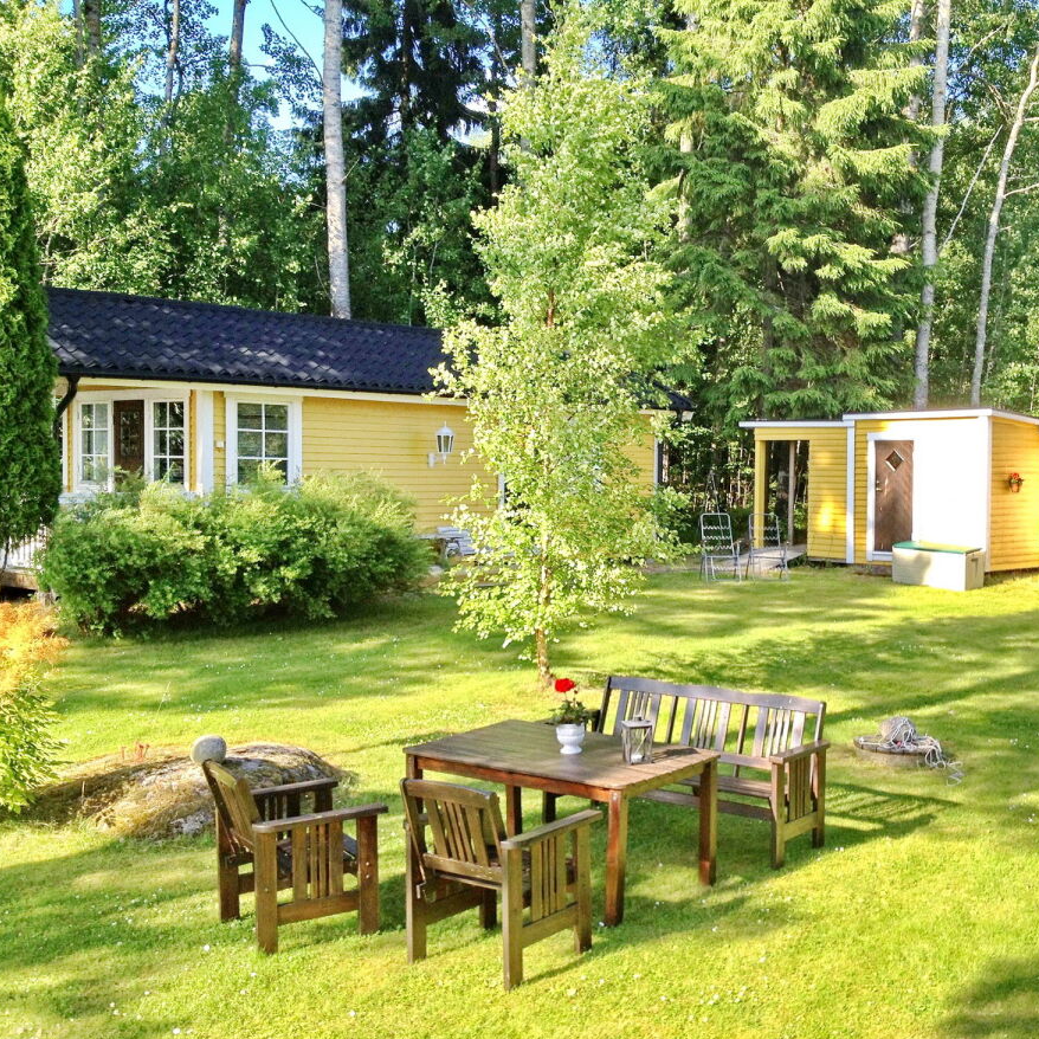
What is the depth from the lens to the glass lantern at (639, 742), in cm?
558.6
